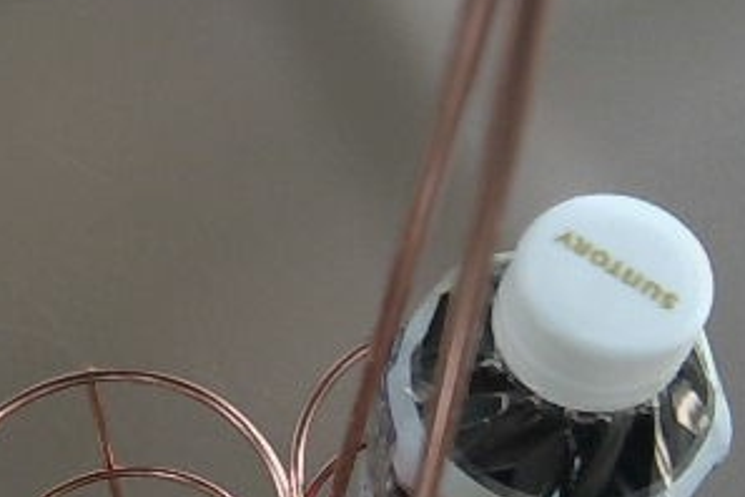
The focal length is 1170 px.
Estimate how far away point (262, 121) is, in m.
0.479
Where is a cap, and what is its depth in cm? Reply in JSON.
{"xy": [605, 292], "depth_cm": 17.6}
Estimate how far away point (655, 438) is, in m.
0.199
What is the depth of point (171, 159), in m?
0.470
